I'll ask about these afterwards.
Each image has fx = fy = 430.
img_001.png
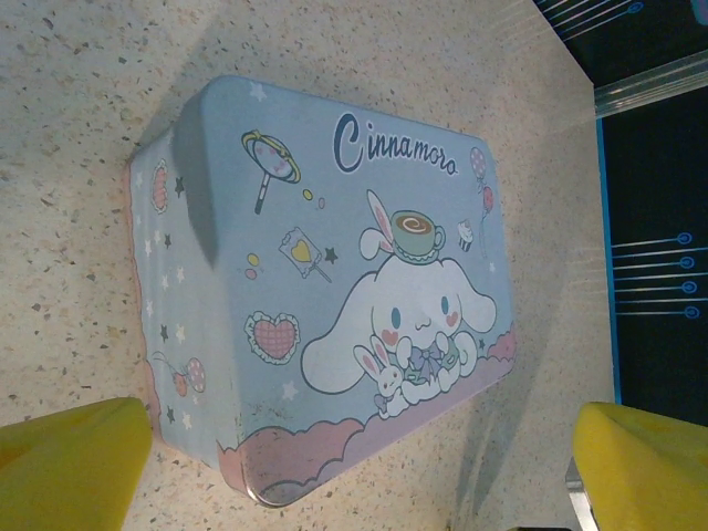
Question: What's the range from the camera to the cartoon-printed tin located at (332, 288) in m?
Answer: Estimated at 0.146 metres.

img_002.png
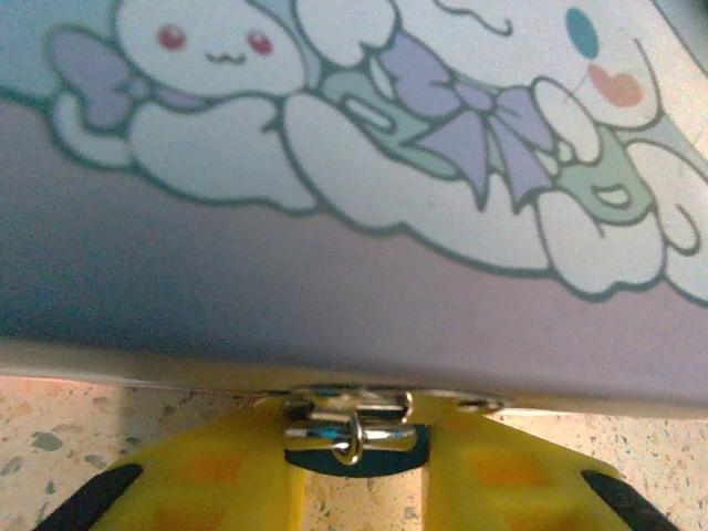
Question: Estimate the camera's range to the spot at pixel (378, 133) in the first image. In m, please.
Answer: About 0.171 metres.

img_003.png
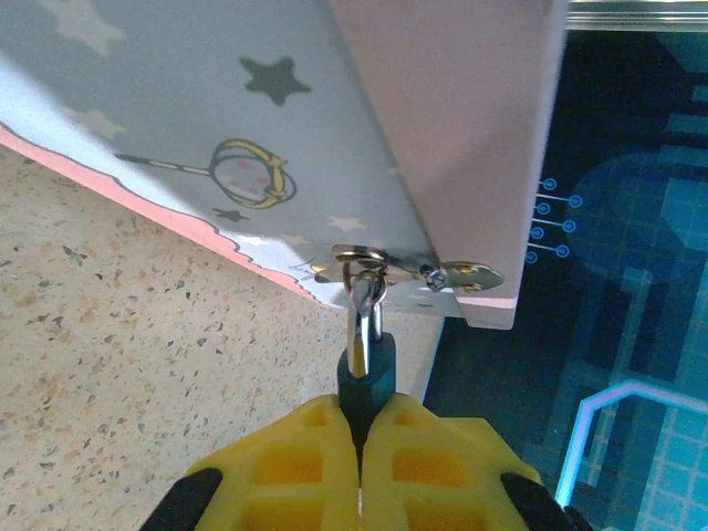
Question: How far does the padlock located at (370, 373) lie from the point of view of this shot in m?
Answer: I'd estimate 0.084 metres.

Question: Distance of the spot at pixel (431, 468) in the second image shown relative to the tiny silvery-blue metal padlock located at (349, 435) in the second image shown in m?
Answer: Just about 0.017 metres.

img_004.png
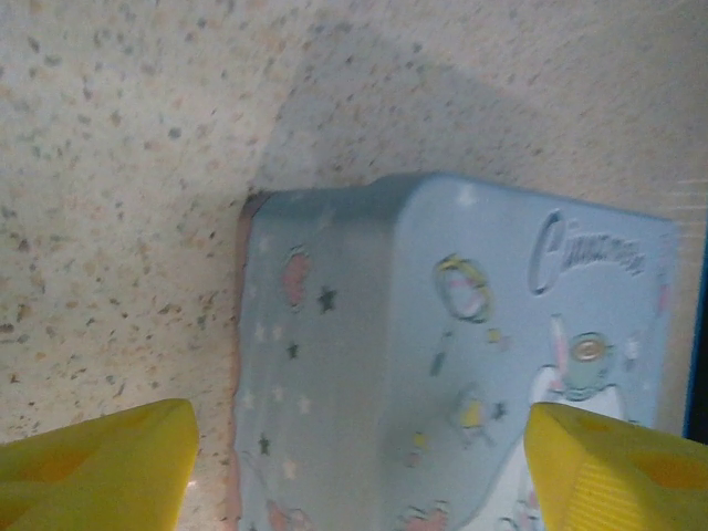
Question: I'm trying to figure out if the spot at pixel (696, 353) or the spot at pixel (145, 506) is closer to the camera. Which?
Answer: The spot at pixel (145, 506) is closer to the camera.

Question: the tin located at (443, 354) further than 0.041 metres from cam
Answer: Yep.

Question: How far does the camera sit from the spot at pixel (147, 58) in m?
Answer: Close to 0.118 metres.

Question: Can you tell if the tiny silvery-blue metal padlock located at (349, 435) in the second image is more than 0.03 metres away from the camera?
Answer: Yep.

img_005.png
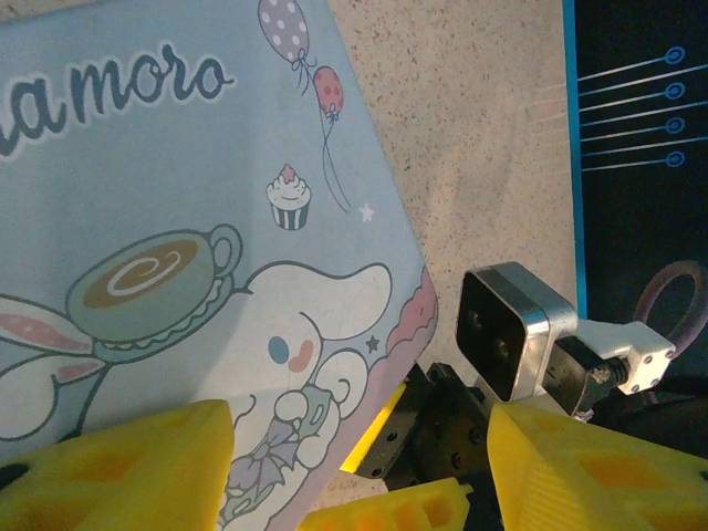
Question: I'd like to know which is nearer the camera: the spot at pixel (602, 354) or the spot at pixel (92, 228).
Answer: Going with the spot at pixel (92, 228).

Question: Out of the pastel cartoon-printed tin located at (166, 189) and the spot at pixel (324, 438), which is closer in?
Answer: The pastel cartoon-printed tin located at (166, 189) is nearer the lens.

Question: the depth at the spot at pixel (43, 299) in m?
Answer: Estimated at 0.075 metres.

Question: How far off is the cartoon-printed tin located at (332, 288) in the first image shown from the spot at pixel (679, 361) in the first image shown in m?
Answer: The distance is about 0.683 metres.

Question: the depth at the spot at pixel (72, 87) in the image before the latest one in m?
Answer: Depth: 0.108 metres.

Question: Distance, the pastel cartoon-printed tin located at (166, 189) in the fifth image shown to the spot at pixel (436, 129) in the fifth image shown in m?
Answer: It comes to 0.238 metres.

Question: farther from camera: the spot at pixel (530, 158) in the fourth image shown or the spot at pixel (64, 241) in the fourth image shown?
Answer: Looks like the spot at pixel (530, 158) in the fourth image shown.

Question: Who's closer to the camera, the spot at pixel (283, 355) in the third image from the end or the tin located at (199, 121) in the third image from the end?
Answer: Going with the tin located at (199, 121) in the third image from the end.

